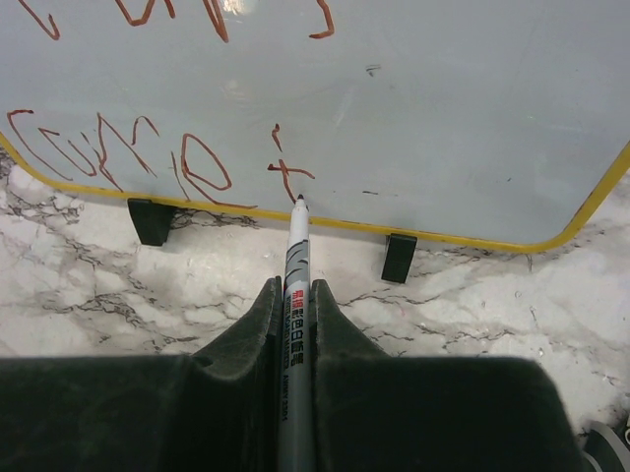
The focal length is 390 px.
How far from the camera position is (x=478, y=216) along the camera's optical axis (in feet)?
0.634

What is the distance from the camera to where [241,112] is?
0.166 meters

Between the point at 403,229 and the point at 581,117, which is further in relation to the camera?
the point at 403,229

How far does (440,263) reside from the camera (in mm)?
214

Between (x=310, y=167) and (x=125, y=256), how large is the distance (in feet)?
0.443

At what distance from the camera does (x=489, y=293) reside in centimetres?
20.7

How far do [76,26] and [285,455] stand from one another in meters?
0.166

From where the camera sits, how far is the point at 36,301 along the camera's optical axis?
0.783 feet

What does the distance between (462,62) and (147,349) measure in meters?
0.216

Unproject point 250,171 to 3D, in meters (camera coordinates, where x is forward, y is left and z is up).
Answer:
(0.192, 0.034, 0.034)

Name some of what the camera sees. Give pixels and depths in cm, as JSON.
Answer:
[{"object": "marker", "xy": [294, 261], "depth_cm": 14.8}]

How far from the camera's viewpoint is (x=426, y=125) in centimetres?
15.9

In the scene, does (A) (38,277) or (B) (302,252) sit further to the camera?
(A) (38,277)

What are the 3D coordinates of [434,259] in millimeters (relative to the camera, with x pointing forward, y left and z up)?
(215, -65, -11)

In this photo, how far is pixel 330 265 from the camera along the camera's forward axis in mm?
221

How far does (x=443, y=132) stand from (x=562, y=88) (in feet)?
0.144

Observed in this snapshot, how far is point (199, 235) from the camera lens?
236 millimetres
